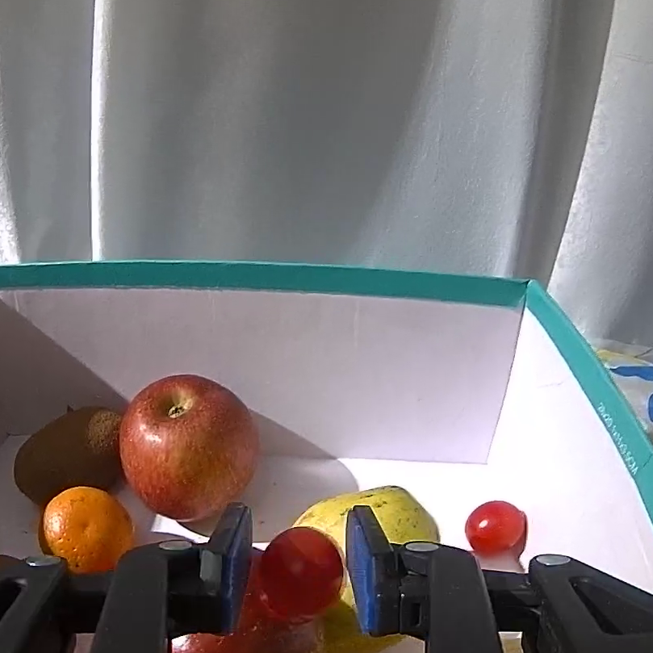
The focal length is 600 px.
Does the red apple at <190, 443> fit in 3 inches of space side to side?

yes

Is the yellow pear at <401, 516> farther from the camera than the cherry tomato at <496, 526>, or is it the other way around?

the cherry tomato

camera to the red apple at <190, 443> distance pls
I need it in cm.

approximately 24.9 centimetres

